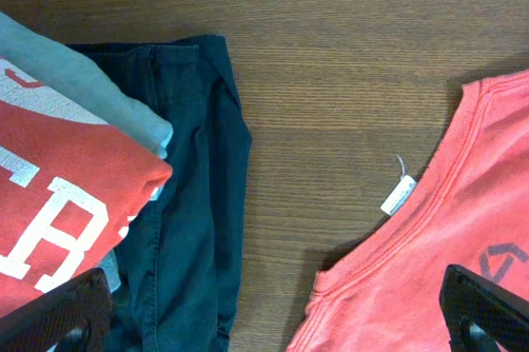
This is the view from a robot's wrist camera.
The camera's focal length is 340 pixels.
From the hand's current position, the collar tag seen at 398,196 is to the right.
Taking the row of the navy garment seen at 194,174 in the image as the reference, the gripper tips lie below it.
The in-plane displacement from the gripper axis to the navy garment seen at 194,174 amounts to 59 mm left and 41 mm down.
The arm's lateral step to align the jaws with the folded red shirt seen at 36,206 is 118 mm left.
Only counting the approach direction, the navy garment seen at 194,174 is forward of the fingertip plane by 143 mm.
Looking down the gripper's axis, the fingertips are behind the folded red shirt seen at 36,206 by 69 mm.
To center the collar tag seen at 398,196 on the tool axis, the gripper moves 93 mm right and 65 mm down.
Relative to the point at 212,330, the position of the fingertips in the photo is higher.
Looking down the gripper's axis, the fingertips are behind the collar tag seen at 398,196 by 154 mm.
